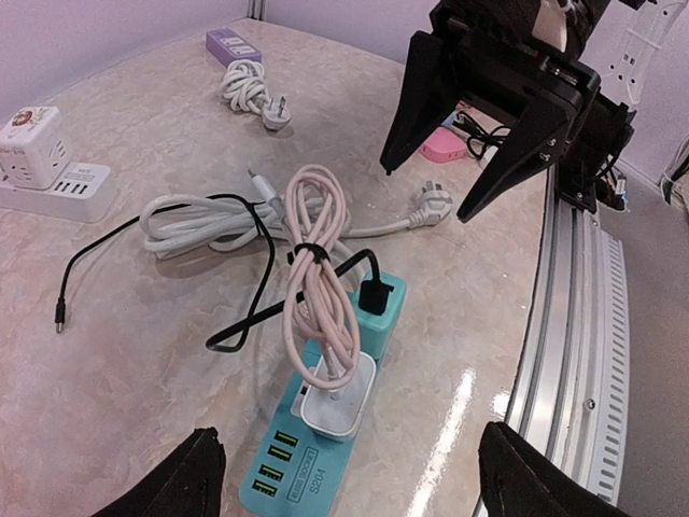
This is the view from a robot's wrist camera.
What left-right and up-down translation of the end effector aligns it with the teal power strip @ x=283, y=474, leaving depth alone (millimetres)? Count left and up as positive.
Answer: (34, -96)
What left-right and up-down translation of the end effector aligns it with the white multi-socket block @ x=44, y=173, leaving depth alone (millimetres)? Count left and up as positive.
Answer: (270, 41)
I need the approach-axis distance from the fingertips to the white charger @ x=338, y=404. [millimetres]
Answer: 57
